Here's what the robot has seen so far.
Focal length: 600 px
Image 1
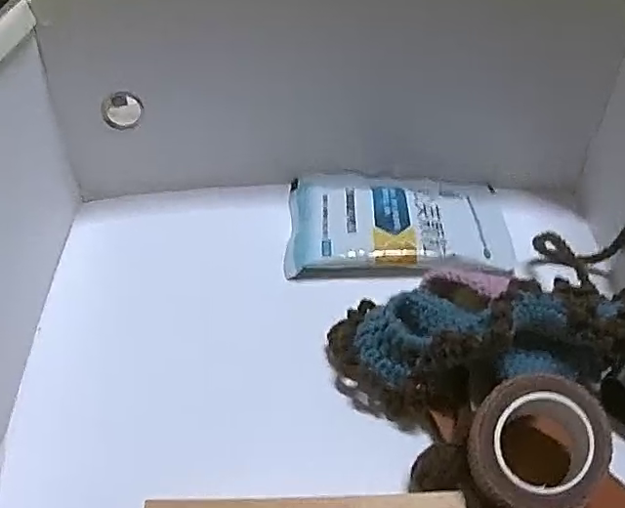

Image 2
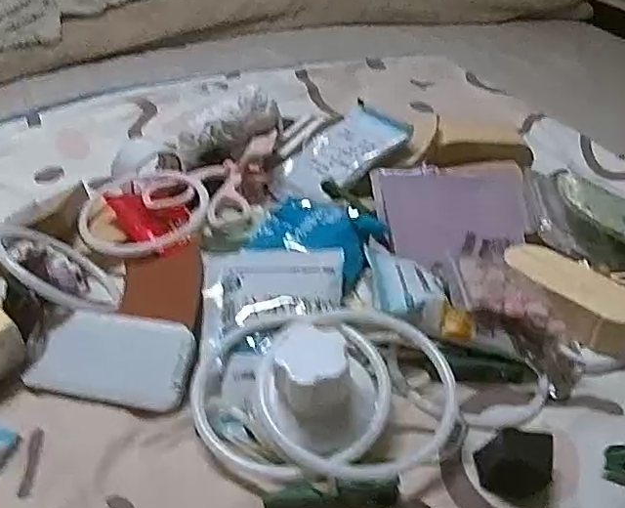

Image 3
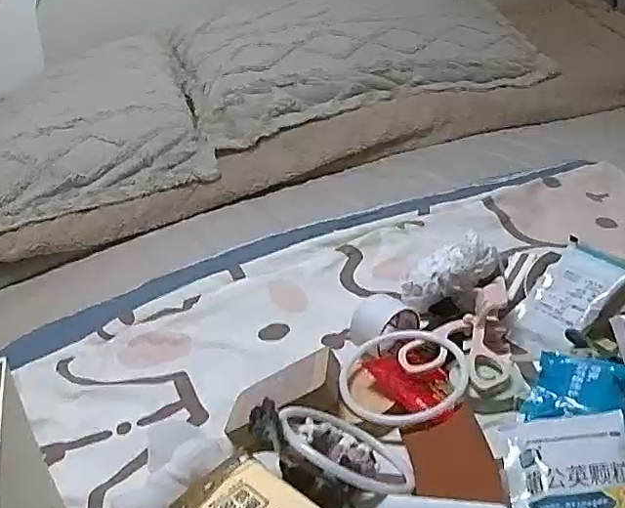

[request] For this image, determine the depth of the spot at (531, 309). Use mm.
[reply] 368
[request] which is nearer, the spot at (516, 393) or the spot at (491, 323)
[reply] spot at (516, 393)
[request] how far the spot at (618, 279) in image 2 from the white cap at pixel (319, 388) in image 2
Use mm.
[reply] 200
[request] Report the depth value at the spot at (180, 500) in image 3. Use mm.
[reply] 273
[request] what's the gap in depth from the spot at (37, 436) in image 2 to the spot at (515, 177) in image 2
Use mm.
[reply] 130
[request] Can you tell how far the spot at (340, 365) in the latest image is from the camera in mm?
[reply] 362
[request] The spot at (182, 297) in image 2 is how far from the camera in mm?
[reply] 280
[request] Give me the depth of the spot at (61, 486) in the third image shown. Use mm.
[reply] 321
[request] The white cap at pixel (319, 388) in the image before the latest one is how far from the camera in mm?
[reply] 204
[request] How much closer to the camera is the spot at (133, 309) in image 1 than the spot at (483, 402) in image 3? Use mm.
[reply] 91
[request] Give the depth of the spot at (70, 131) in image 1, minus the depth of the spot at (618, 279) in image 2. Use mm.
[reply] -57
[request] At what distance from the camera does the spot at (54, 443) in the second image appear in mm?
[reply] 223
